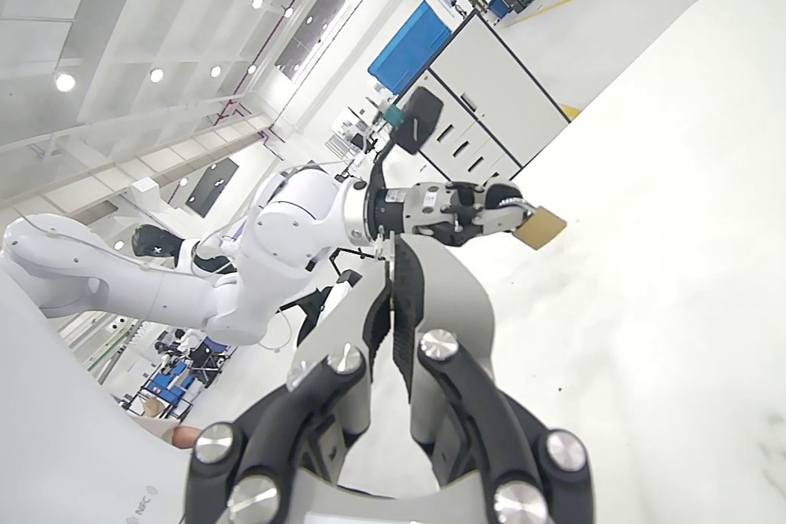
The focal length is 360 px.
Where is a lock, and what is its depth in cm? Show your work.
Pixel: (542, 224)
Edges: (525, 243), (555, 214)
Size in pixels = sqrt((555 - 525)^2 + (243 - 214)^2) = 42 px
True size: about 3.9 cm
Distance = focal length * true size / size in pixels = 360 * 3.9 / 42 = 33.4 cm
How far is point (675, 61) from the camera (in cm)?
42.2
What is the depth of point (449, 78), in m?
1.957
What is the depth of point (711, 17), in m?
0.411
